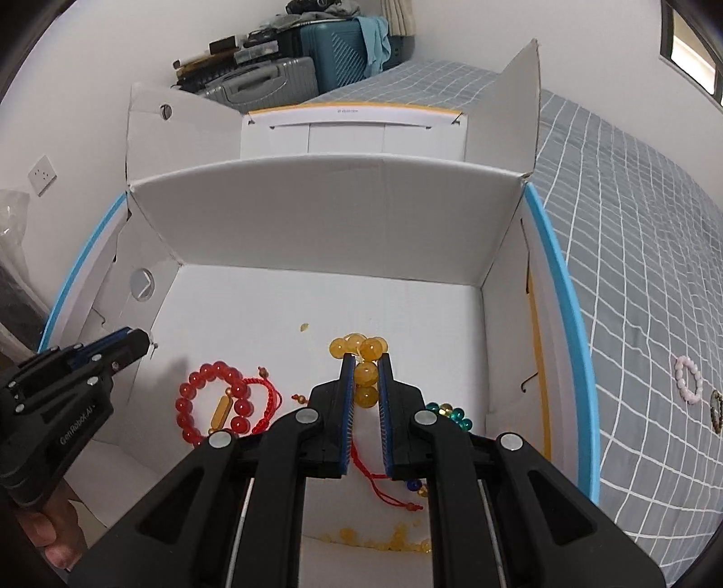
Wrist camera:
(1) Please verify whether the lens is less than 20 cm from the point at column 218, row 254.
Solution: No.
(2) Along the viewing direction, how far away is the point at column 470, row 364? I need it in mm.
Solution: 204 mm.
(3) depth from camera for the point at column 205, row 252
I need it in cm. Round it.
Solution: 25 cm.
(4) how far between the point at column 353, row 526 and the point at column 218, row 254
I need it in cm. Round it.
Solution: 27 cm.
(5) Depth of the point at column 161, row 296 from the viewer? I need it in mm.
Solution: 243 mm.
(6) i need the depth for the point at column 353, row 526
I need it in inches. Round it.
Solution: 6 in.
